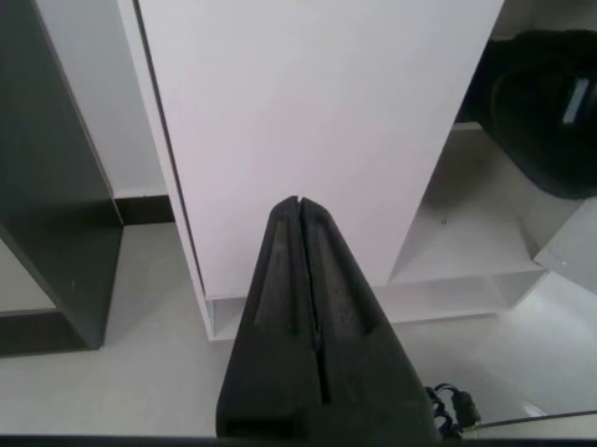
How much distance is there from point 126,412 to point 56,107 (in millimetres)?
420

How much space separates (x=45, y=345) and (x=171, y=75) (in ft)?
1.600

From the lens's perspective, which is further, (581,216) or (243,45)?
(581,216)

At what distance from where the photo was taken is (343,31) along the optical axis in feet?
0.910

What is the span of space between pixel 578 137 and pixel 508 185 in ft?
0.699

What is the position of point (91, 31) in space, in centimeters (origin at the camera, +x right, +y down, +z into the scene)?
(-25.4, -23.6, 47.9)

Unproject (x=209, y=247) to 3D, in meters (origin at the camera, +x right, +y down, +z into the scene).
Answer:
(-0.097, 0.026, 0.433)

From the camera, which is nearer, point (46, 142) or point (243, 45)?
point (243, 45)

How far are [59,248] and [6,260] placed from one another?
78mm

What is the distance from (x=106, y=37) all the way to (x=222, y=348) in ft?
1.492

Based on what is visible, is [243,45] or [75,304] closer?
[243,45]

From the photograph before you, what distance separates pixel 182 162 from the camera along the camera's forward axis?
13.40 inches

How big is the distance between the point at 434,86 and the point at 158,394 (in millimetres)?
516

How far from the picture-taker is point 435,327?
2.157 feet

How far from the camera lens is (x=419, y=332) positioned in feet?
2.130

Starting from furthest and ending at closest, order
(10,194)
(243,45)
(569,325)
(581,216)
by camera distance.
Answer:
(569,325) → (581,216) → (10,194) → (243,45)

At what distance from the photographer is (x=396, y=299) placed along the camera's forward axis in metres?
0.648

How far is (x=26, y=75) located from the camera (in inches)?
16.80

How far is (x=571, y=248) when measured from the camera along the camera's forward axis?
1.738 ft

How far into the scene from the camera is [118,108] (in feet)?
1.855

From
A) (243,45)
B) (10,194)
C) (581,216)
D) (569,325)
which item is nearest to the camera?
(243,45)

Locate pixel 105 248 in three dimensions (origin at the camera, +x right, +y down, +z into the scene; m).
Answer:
(-0.314, 0.041, 0.632)

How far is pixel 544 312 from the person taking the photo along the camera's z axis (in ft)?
2.253
